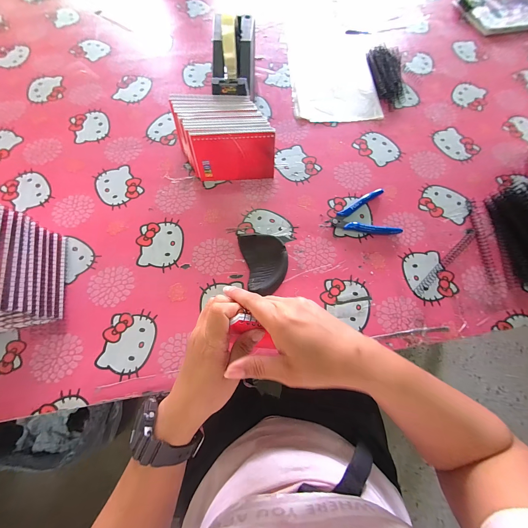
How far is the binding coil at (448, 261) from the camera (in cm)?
37.6
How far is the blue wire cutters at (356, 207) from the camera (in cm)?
39.3
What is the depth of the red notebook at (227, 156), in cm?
39.3
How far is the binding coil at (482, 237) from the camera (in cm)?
38.6
